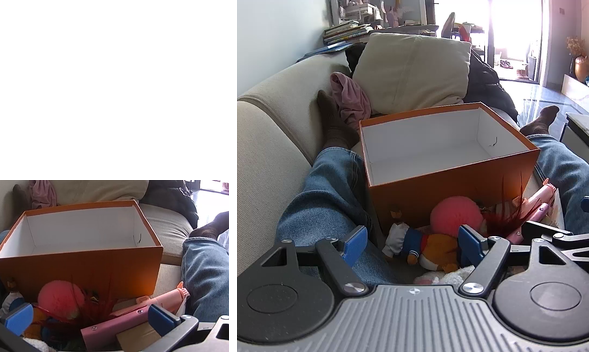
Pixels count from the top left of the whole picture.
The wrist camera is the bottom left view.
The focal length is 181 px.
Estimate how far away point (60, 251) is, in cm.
49.6
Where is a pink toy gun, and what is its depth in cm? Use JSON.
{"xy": [130, 316], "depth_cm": 26.4}
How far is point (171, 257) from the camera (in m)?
0.47
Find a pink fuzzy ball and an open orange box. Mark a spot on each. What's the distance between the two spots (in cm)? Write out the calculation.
Pink fuzzy ball: pixel (59, 298), depth ≈ 30.7 cm
Open orange box: pixel (77, 271), depth ≈ 32.3 cm
Gap across the image ≈ 5.7 cm
Depth gap = 32.3 − 30.7 = 1.6 cm
Total distance = √(gap across the image² + depth gap²) = √(5.7² + 1.6²) = 5.9 cm
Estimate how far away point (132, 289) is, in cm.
35.9
